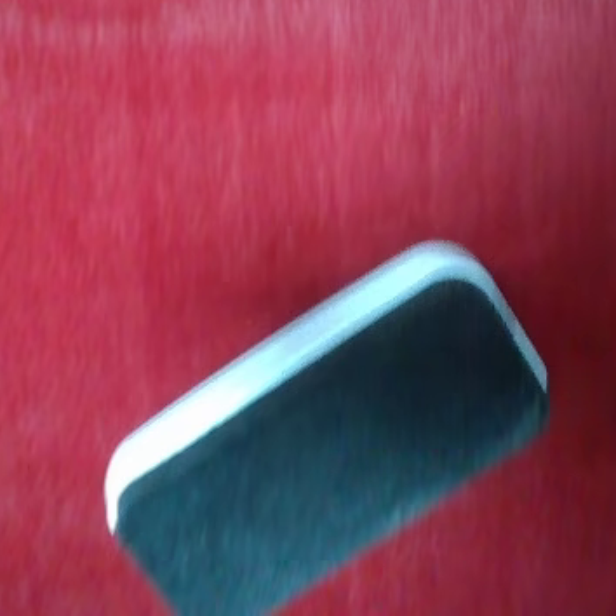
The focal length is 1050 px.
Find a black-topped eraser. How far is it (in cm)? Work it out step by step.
Position in the image: (338, 442)
Edges: (138, 561), (514, 314)
Size in pixels = √((514 - 138)² + (561 - 314)²) = 450 px
Real size ≈ 12.7 cm
Distance = focal length · real size / size in pixels = 1050 · 12.7 / 450 = 29.6 cm
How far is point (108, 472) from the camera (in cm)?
31.9
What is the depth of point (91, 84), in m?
0.29
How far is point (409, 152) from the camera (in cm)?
30.8
